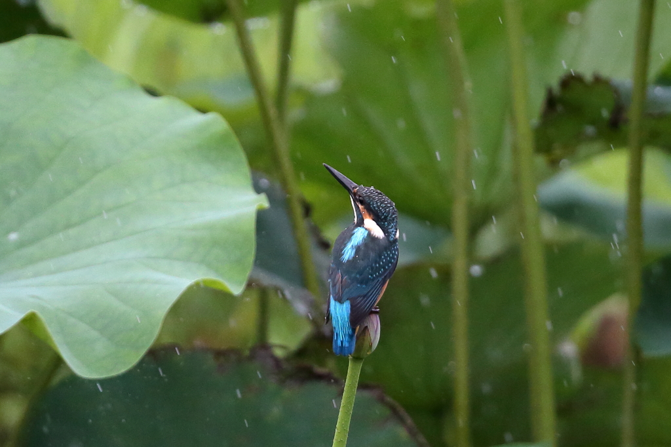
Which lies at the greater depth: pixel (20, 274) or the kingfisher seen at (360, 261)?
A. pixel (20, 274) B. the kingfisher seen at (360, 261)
A. pixel (20, 274)

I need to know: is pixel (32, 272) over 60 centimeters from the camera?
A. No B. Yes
B. Yes

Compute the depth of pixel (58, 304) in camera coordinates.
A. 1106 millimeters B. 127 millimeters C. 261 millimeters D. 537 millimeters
A. 1106 millimeters

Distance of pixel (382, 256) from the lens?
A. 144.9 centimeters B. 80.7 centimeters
B. 80.7 centimeters

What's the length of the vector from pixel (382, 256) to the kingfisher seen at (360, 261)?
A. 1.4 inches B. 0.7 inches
B. 0.7 inches

